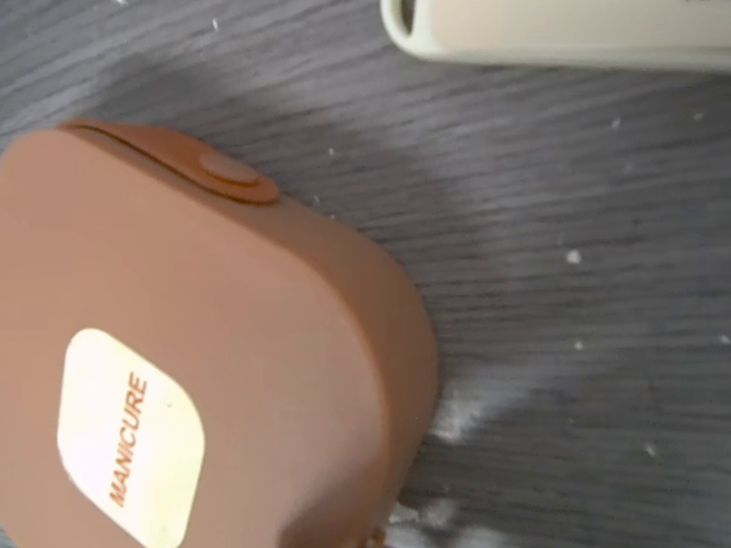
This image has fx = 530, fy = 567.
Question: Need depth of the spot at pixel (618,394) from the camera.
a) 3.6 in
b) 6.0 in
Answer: a) 3.6 in

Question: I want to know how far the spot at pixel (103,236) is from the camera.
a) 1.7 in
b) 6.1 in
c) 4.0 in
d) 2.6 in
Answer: c) 4.0 in

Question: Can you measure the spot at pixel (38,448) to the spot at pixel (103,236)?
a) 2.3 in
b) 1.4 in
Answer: a) 2.3 in

